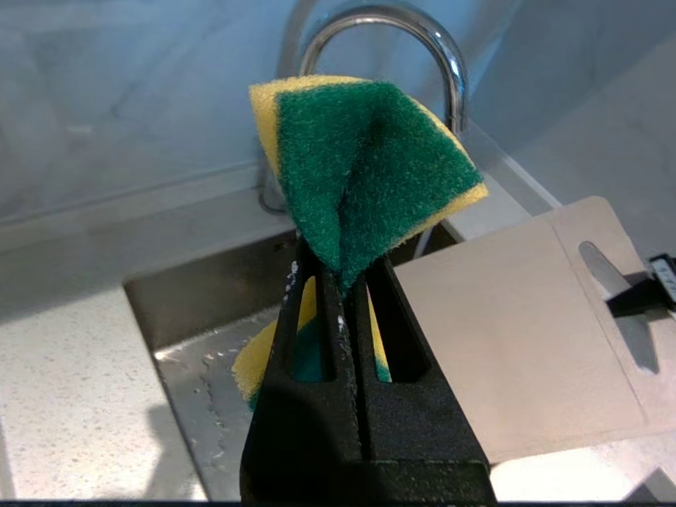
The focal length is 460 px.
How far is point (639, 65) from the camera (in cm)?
55.6
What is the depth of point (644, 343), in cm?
39.8
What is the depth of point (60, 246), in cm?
56.4
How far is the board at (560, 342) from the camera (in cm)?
41.1
